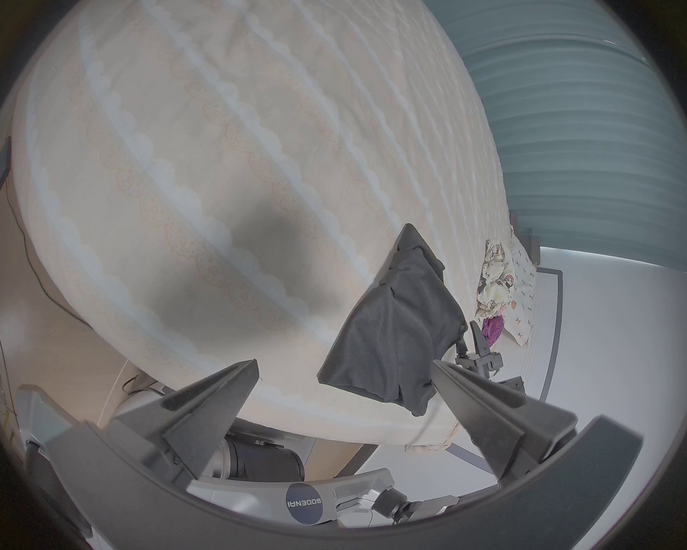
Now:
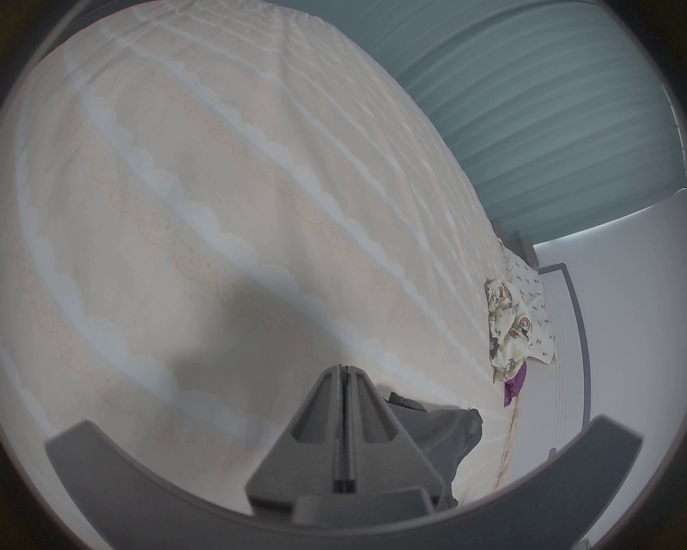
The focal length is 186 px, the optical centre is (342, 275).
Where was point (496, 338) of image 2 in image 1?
[485, 279]
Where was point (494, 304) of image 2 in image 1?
[490, 257]
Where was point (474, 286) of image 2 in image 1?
[479, 232]
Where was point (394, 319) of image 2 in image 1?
[435, 200]
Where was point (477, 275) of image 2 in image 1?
[483, 229]
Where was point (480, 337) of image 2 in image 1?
[474, 268]
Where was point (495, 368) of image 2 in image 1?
[479, 304]
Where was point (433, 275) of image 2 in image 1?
[456, 198]
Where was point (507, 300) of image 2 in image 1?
[500, 257]
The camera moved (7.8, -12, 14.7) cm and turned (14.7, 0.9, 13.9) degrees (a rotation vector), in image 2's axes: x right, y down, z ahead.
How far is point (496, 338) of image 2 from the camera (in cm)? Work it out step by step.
In image 1: (485, 279)
Lens distortion: too large to triangulate
Depth by eye ≈ 35.7 cm
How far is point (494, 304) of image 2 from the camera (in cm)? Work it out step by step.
In image 1: (490, 257)
Lens distortion: too large to triangulate
Depth by eye ≈ 40.0 cm
